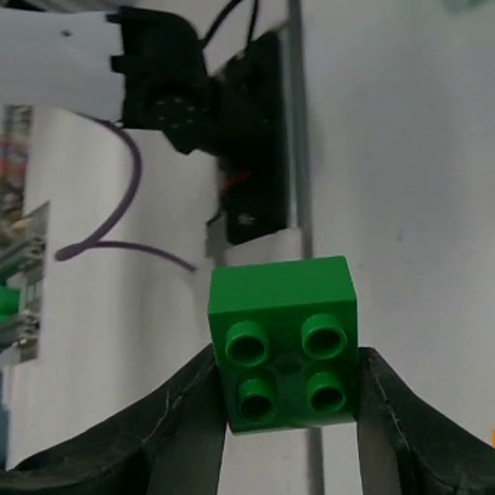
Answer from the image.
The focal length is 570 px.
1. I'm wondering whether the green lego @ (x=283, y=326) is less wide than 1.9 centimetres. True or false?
false
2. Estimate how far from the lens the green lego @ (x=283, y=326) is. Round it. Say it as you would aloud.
twelve centimetres
